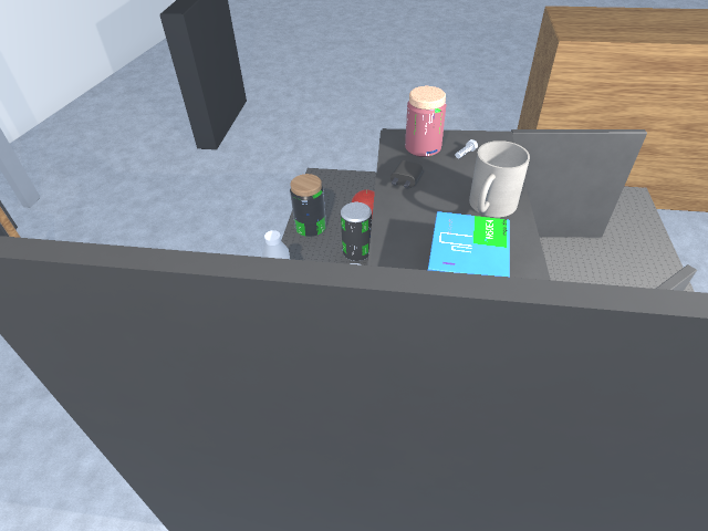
The photo places the jar @ (308, 205) at a depth of 111.2cm.
The actual distance between pixel (550, 220) and the mug @ (498, 178) is close to 44.4cm.
The straight-line distance between the jar @ (308, 205) and the box @ (470, 245) is 51.2cm.
Pixel (603, 137) lies at a distance from pixel (364, 248) of about 52.4cm.
